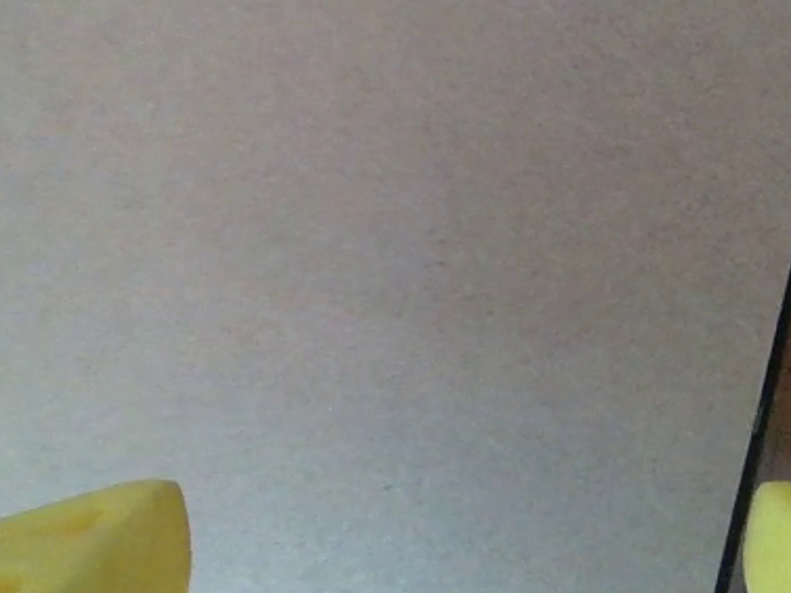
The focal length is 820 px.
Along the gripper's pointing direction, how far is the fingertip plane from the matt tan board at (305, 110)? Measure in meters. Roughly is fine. 0.05 meters
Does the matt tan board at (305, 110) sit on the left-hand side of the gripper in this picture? yes
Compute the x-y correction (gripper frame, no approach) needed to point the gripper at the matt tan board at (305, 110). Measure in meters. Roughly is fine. left: 0.02 meters / up: 0.03 meters
